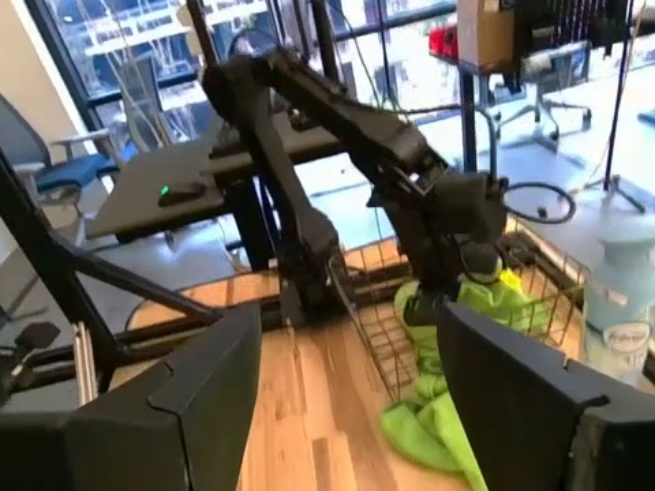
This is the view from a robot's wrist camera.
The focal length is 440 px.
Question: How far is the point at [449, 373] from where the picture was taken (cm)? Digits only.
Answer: 10.0

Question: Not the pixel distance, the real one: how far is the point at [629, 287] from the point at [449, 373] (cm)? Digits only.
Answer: 39.3

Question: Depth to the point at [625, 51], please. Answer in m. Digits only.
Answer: 2.155

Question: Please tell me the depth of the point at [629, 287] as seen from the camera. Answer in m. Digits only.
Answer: 0.406

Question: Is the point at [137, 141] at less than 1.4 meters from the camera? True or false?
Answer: false

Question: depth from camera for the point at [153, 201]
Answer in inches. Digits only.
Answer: 46.0

